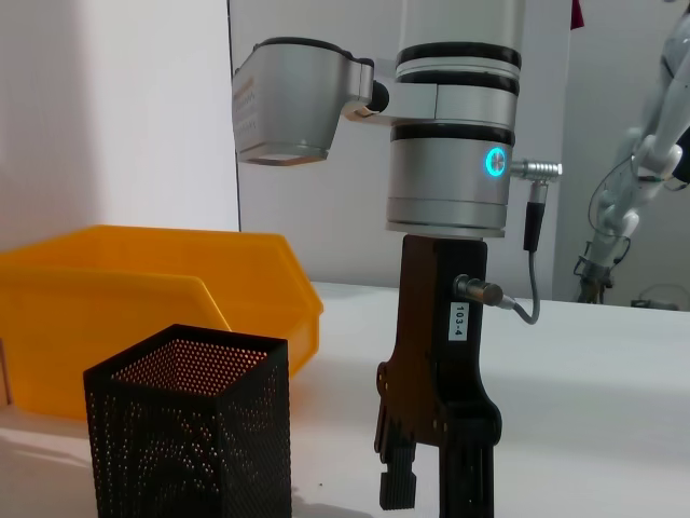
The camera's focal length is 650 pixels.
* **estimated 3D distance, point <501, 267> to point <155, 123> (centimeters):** 43.6
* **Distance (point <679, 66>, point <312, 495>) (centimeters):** 172.8
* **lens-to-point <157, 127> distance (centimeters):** 69.1
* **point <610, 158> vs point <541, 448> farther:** point <610, 158>
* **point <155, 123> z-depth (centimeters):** 68.7
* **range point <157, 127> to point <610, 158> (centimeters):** 177.0
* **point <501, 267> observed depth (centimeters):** 80.8
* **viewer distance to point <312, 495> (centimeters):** 39.5
